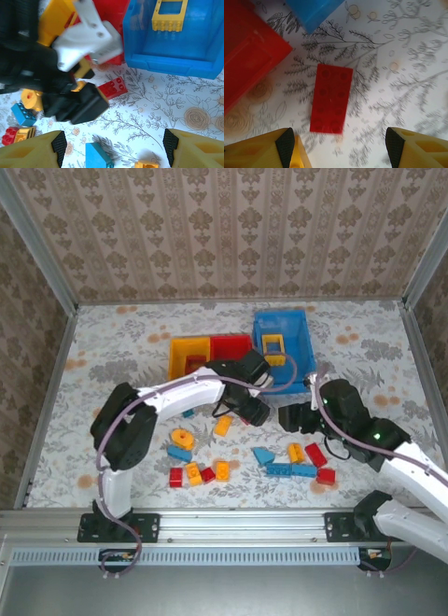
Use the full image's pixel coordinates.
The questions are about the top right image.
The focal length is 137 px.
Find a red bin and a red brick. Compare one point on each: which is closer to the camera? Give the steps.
Red bin: pixel (248, 59), depth ~ 9.3 cm
Red brick: pixel (331, 103), depth ~ 12.2 cm
Comparison: 9.3 < 12.2
Answer: red bin
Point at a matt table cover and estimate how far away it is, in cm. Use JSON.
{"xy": [406, 70], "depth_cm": 14.3}
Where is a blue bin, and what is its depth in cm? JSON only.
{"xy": [315, 12], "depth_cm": 7.8}
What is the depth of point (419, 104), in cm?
15.0
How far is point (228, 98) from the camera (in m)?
0.102
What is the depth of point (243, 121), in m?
0.137
